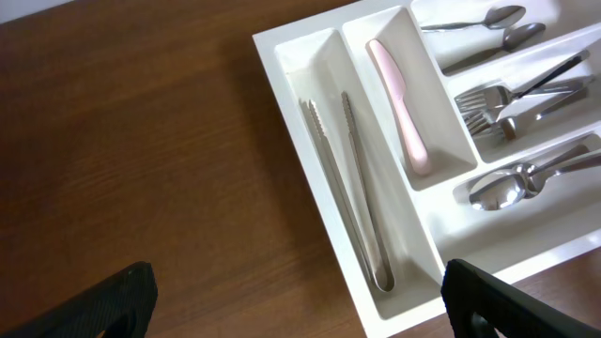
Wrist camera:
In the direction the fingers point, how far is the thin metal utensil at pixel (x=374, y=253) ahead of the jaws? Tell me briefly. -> 19.4 cm ahead.
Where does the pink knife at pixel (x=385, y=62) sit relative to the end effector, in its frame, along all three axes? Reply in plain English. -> About 10.3 cm to the right, 2.6 cm up and 32.2 cm forward.
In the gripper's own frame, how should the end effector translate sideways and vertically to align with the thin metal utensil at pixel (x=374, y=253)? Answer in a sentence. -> The alignment correction needed for the thin metal utensil at pixel (x=374, y=253) in the gripper frame is 8.2 cm to the right and 16.3 cm down.
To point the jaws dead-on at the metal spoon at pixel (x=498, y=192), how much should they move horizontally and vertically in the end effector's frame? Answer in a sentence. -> The in-plane displacement from the gripper axis to the metal spoon at pixel (x=498, y=192) amounts to 22.1 cm to the right and 10.0 cm down.
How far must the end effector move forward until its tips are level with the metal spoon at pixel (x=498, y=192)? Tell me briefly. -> 22.4 cm forward.
